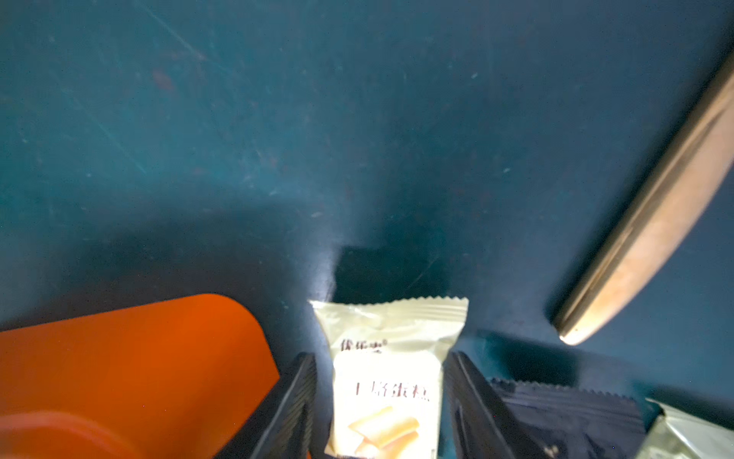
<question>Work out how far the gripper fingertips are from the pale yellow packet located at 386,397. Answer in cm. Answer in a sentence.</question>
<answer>The distance from the fingertips to the pale yellow packet located at 386,397 is 0.9 cm.</answer>
